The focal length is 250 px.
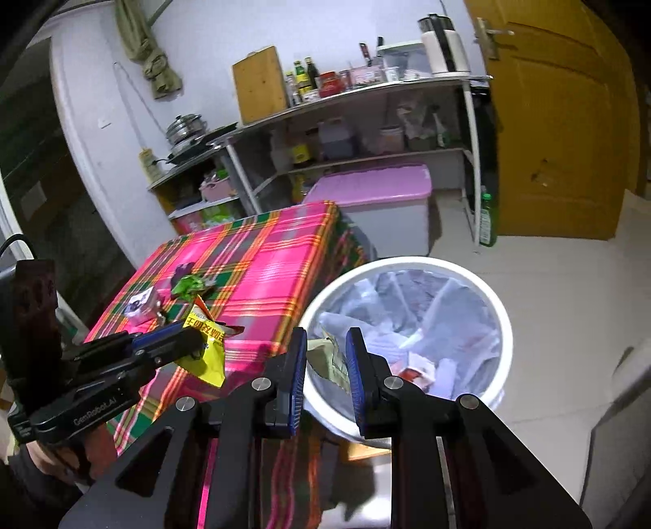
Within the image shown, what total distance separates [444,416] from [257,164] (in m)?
1.33

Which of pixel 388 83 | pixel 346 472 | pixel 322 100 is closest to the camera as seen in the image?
pixel 346 472

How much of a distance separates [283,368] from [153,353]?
0.10m

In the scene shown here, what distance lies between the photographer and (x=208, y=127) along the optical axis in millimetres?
1382

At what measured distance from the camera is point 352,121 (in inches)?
44.29

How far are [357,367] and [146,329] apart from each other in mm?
426

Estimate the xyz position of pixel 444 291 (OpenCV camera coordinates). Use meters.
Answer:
(0.165, 0.024, 0.313)

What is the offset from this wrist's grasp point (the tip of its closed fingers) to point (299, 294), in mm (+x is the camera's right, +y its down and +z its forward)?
(-32, -11, 185)

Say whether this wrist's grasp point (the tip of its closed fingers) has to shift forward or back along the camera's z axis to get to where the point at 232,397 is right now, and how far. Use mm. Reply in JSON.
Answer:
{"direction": "back", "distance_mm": 59}

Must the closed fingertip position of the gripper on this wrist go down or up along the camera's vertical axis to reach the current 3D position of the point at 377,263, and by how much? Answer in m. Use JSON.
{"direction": "up", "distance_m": 0.051}

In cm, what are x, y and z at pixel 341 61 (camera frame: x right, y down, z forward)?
(9.0, -106.0, 91.4)

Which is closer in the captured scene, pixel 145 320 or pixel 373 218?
pixel 145 320

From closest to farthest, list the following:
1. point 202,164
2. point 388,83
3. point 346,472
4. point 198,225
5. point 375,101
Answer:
point 346,472 < point 388,83 < point 375,101 < point 202,164 < point 198,225

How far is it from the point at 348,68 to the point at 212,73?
2.938 feet

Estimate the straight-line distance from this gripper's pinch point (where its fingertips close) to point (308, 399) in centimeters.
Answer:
12.8

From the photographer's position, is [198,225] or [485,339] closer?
[485,339]

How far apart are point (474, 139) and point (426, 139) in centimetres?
33.2

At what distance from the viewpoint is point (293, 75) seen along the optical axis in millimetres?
1010

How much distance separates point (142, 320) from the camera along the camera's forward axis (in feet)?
1.20

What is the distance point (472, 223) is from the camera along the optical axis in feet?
3.37

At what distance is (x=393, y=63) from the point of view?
72.6cm

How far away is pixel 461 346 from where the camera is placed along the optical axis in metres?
0.29

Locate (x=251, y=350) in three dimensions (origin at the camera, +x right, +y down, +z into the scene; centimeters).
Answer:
(-7.9, 8.4, 25.8)

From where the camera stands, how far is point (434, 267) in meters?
0.32

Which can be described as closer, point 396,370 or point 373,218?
point 396,370

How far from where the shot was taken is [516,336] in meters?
0.61

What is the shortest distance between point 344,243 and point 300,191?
998mm
